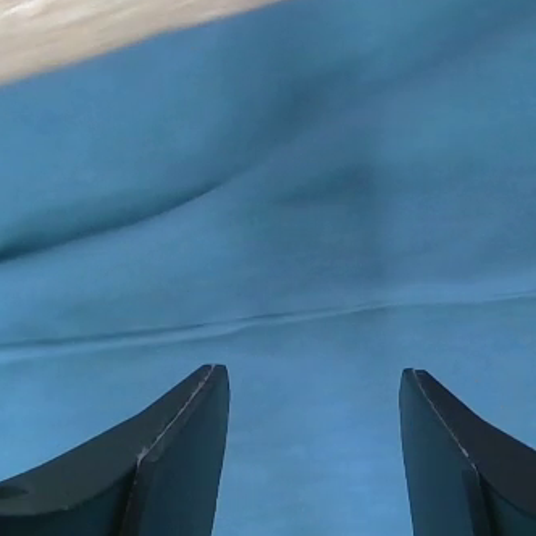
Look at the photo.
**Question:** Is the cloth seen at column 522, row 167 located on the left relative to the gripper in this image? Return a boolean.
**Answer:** false

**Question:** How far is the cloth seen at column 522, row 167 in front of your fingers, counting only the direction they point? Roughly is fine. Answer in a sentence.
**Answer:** The remaining forward travel before the fingers are even with the cloth seen at column 522, row 167 is 8 centimetres.

